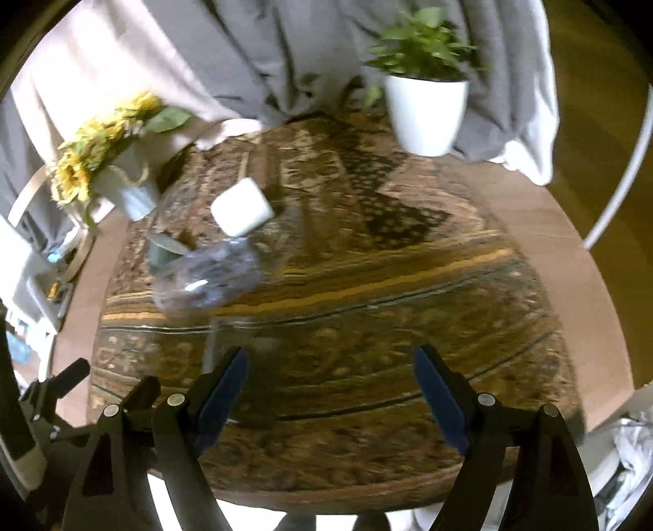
What is the distance between the camera and the white plant pot located at (427, 110), in cm? Answer in a sentence.
That's 30.0 centimeters.

Any idea how far the white plant pot located at (427, 110) is from point (174, 126), in cm? Tell me briefly.
About 45.9 centimeters.

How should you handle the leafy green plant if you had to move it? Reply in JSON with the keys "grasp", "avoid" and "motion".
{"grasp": "hold the white pot by its sides", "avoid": "squeezing or pulling the leaves", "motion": "lift slowly and keep the pot upright"}

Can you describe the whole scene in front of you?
I'm looking down at a round wooden table covered by a patterned brown cloth, with a clear see-through object and a small white object near its middle. A green plant in a white pot and yellow flowers in a pale container stand toward the far side, with grey and whitish fabric behind them. My two dark gripper fingers reach in from the bottom of the view.

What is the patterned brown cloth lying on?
The patterned brown cloth is lying on a round, light wooden table.

How far back from the lens is the point located at (241, 206), in cm? Tell me briefly.
Around 29.8 centimeters.

